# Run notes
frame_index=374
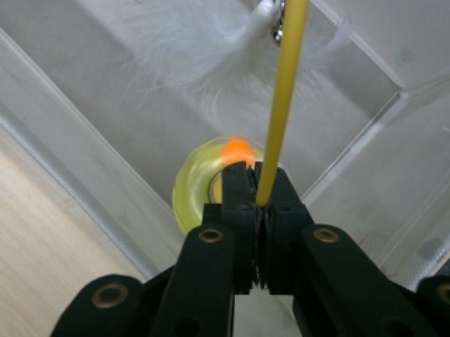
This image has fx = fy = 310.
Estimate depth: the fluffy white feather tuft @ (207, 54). Roughly 326mm from the viewpoint.
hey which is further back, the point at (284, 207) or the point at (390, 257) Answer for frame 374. Farther: the point at (390, 257)
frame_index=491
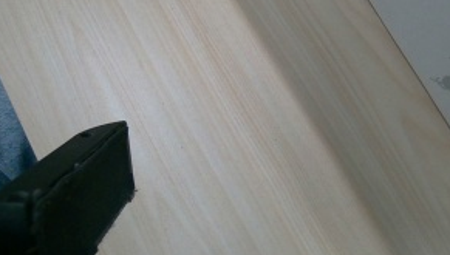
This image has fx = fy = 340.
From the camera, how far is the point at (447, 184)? Close to 214mm.
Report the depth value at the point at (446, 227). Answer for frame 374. The point at (446, 227) sits about 133mm away.
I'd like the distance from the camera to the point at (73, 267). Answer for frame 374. Depth: 313mm.
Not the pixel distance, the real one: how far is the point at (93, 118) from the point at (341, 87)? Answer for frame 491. About 180mm apart.
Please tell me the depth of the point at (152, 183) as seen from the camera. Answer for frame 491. 244mm.
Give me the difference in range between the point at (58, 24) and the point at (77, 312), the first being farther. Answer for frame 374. by 270mm
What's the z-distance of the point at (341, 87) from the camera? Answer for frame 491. The point at (341, 87) sits about 231mm away.
